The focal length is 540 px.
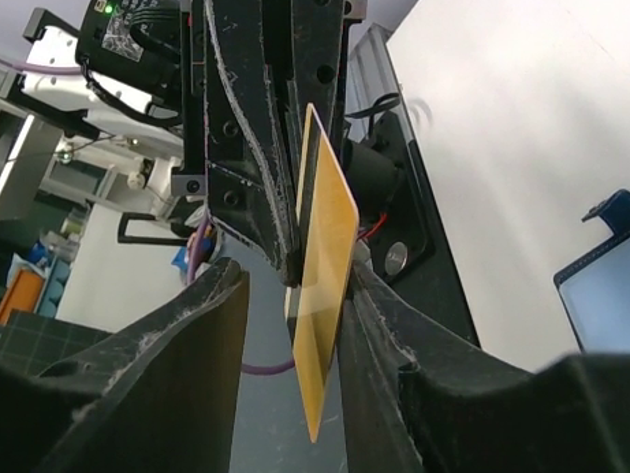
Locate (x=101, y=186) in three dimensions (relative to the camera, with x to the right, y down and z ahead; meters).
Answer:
(-1.083, -0.254, 2.675)

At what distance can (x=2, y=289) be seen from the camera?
2424mm

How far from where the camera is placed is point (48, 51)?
1.459 feet

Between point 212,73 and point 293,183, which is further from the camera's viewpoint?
point 212,73

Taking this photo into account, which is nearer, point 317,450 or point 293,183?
point 293,183

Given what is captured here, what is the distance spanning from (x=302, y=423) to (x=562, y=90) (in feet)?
1.196

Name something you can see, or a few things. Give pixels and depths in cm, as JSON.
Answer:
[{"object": "gold credit card", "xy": [323, 272], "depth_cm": 13.8}]

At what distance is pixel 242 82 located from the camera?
191 millimetres

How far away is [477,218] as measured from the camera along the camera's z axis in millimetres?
406

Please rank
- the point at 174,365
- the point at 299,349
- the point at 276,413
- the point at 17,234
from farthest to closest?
1. the point at 17,234
2. the point at 276,413
3. the point at 299,349
4. the point at 174,365

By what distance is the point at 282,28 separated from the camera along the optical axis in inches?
7.96

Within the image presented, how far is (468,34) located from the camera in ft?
1.635

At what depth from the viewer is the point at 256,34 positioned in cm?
19.5

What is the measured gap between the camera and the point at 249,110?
0.187 meters

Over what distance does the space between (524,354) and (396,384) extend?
29.3cm

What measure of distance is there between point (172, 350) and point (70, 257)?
271.6 cm

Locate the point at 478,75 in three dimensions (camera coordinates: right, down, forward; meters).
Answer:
(0.143, -0.140, 0.463)

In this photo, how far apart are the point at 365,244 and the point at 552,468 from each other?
18.88 inches
